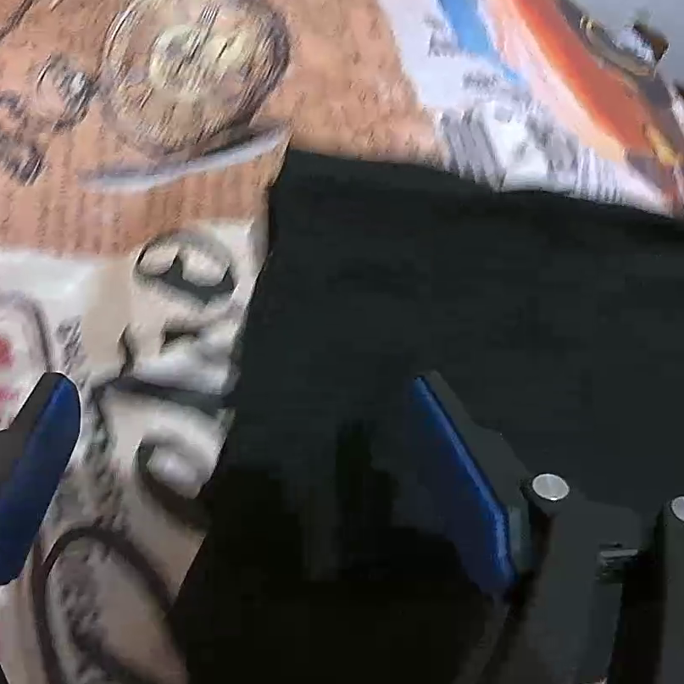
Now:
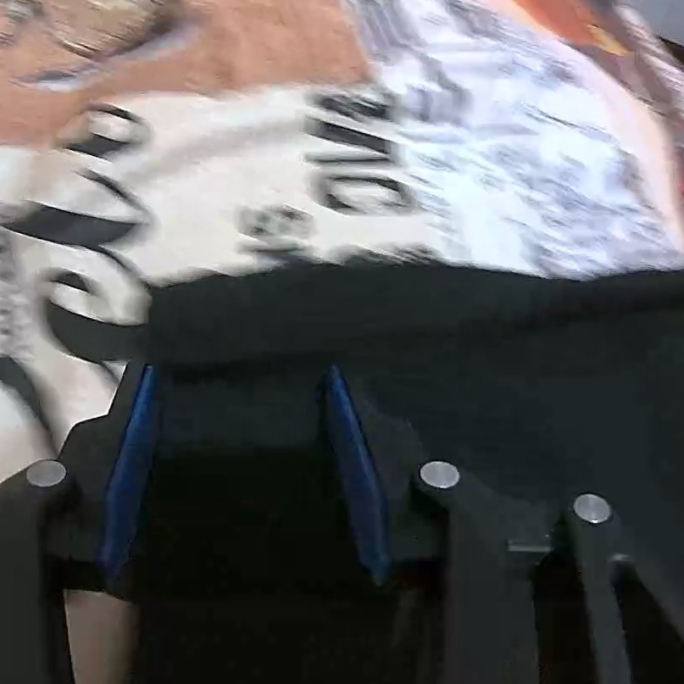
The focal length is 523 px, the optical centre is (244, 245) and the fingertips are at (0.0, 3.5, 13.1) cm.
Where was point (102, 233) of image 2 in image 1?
[192, 390]
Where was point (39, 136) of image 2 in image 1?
[107, 249]
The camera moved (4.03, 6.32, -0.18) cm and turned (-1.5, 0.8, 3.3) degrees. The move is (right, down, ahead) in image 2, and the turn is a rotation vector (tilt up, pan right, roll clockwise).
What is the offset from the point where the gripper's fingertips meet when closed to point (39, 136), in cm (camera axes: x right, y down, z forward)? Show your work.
Same point in image 1: (107, 249)
Lens distortion: too large to triangulate
Depth ≈ 29.5 cm
Right of the camera ≈ -12.4 cm
Down from the camera ≈ -6.6 cm
From the fingertips = (right, down, depth) − fingertips = (-12.4, -6.6, 29.5) − (0.0, 3.5, 13.1) = (-12.4, -10.1, 16.4) cm
If I closed now, would that point be between the fingertips? no
